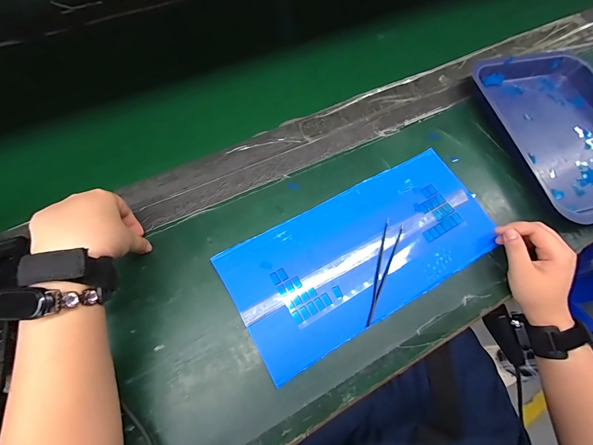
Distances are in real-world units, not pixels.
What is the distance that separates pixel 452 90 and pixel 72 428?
0.621 meters

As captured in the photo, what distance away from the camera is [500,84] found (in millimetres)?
491

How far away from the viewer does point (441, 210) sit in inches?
14.94

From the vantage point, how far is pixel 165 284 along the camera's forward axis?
33.4 centimetres

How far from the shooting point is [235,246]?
1.135 feet

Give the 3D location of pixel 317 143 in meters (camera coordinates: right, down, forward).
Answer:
(0.030, -0.113, 0.421)

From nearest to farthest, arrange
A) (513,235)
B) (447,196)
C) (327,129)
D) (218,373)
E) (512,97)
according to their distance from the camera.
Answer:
(218,373)
(513,235)
(447,196)
(327,129)
(512,97)

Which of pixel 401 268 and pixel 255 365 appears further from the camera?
pixel 401 268

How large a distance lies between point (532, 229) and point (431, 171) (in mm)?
133

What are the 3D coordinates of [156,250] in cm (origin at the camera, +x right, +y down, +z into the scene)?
(-16.4, 3.2, 34.7)

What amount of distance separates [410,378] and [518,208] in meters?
0.280

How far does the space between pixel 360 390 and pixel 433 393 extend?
0.529ft

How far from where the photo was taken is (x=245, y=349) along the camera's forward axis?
1.025 feet

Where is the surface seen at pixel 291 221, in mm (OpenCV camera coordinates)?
(-6, -1, 363)

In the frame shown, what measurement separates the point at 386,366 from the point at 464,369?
0.182 metres

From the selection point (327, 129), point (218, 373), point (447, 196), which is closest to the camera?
point (218, 373)

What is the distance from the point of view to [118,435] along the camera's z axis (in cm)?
25.2

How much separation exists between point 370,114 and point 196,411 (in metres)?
0.436

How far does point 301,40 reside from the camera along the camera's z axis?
4.158 feet

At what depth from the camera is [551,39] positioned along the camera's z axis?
55.6cm

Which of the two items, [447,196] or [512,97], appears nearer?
[447,196]

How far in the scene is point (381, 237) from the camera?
361 mm

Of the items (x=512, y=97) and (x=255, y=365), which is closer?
(x=255, y=365)
